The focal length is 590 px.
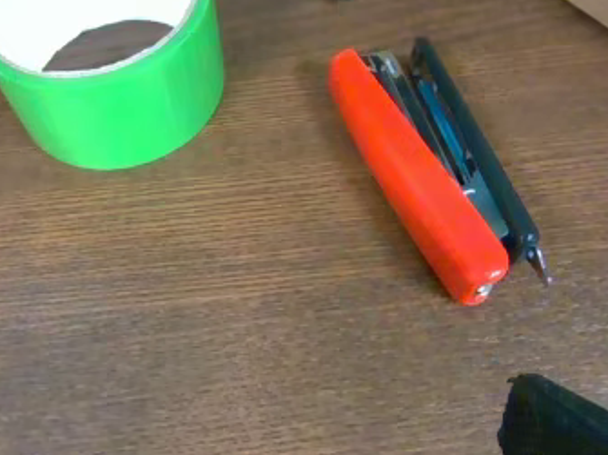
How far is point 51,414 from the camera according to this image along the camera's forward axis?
18.2 centimetres

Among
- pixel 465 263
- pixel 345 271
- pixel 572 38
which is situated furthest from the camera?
pixel 572 38

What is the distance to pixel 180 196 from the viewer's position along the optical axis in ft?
0.717

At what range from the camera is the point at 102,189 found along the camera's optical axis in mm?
219

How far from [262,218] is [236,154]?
1.17 inches

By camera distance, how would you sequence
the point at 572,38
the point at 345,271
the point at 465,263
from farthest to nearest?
the point at 572,38
the point at 345,271
the point at 465,263

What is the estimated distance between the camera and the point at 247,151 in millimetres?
228

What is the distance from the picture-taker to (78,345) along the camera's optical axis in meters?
0.192

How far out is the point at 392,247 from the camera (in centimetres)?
21.2

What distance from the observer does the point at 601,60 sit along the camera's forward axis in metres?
0.252

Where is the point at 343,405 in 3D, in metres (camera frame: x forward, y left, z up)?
(0.187, -0.012, -0.055)

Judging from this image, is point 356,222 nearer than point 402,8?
Yes

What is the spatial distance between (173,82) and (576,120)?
6.05 inches

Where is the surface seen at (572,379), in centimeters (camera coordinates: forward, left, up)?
(19.4, -8.1, -4.6)

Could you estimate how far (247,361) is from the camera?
192 mm

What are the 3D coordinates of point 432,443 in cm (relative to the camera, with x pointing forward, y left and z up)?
(18.4, -3.7, -6.4)

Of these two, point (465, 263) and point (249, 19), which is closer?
point (465, 263)

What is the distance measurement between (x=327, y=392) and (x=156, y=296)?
0.065 meters

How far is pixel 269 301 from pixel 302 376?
0.088 feet

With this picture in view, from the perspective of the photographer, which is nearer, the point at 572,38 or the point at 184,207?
the point at 184,207

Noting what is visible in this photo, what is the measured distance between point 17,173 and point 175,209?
0.222 ft

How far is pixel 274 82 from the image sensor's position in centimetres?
24.4
